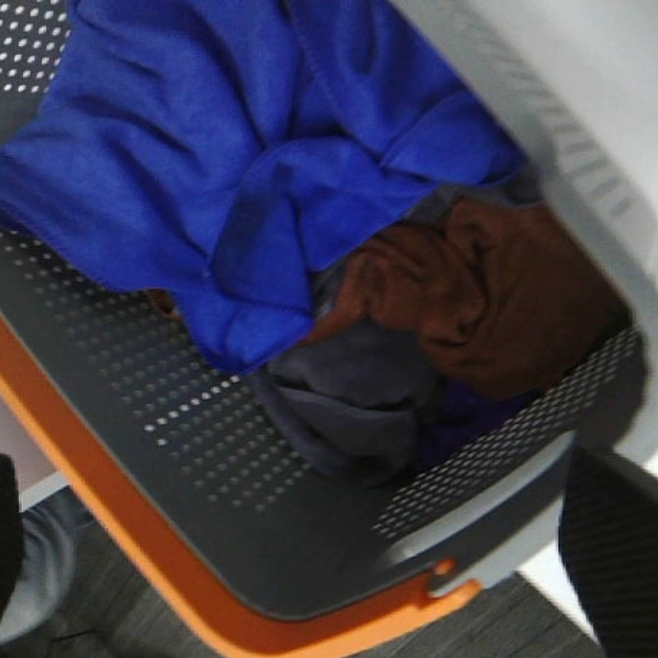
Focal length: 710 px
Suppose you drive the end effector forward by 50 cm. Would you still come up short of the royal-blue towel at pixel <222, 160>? no
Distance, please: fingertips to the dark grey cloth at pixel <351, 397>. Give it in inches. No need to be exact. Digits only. 11
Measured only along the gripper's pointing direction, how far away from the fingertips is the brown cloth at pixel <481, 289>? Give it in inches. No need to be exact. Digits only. 10
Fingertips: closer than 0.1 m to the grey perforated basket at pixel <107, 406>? no
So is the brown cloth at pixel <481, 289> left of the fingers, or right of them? right
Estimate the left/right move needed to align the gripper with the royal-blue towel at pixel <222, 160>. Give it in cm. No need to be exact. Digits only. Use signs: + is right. -3
